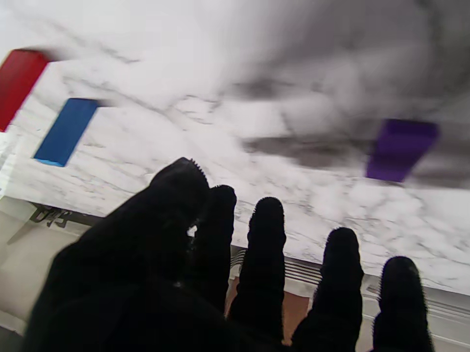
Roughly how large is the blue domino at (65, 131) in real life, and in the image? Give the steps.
Actual span ≈ 4.4 cm
Edges: (47, 164), (84, 99)
Span in pixels = √((84 - 47)² + (164 - 99)²) = 75 px
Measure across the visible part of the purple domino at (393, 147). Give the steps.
Actual span ≈ 2.1 cm
Edges: (376, 141), (420, 157)
Span in pixels = √((420 - 376)² + (157 - 141)²) = 47 px
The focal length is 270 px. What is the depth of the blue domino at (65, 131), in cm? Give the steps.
Distance from the camera = focal length × actual span / span in pixels = 270 × 4.4 / 75 = 15.8 cm
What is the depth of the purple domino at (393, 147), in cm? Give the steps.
Distance from the camera = focal length × actual span / span in pixels = 270 × 2.1 / 47 = 12.1 cm
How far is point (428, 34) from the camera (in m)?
0.076
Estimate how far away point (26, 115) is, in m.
0.212
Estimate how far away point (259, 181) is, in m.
0.210
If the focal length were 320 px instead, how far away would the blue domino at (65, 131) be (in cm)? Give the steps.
Distance from the camera = focal length × actual span / span in pixels = 320 × 4.4 / 75 = 18.8 cm
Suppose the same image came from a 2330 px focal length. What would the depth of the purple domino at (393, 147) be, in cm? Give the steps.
Distance from the camera = focal length × actual span / span in pixels = 2330 × 2.1 / 47 = 104.1 cm
